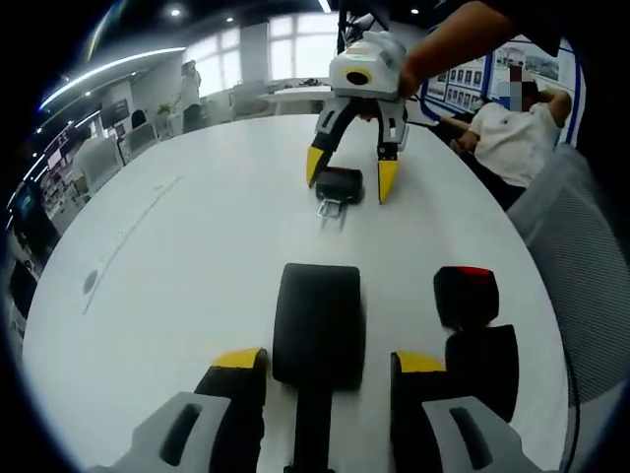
i need the depth for the point at (x=347, y=145)
Measure in mm.
About 354 mm.
Of the point at (x=157, y=188) and the point at (x=272, y=195), which has the smaller depth?
The point at (x=272, y=195).
Is the distance from the camera to the point at (x=227, y=115) greater than the distance to the point at (x=157, y=217)?
Yes.
Is the distance from the camera to the point at (x=288, y=303) smaller than the distance from the camera to the point at (x=387, y=260)?
Yes.
Can you measure the point at (x=288, y=303) to the point at (x=157, y=217) (mm)?
About 252 mm.
What's the distance between the point at (x=272, y=195) and the point at (x=227, y=115) (mm)?
About 4164 mm.
